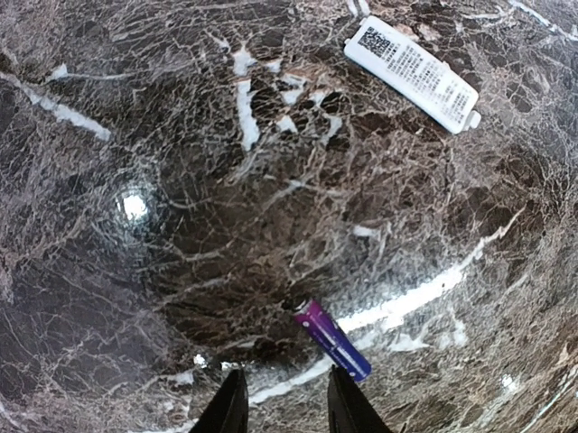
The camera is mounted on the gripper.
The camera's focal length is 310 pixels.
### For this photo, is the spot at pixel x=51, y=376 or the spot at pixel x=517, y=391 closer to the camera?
spot at pixel x=51, y=376

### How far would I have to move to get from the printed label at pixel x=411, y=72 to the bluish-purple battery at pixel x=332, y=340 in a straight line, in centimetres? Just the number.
10.7

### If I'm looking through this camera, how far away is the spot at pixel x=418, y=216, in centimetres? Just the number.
11.5

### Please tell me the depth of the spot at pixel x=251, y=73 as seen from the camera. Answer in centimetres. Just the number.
10.5

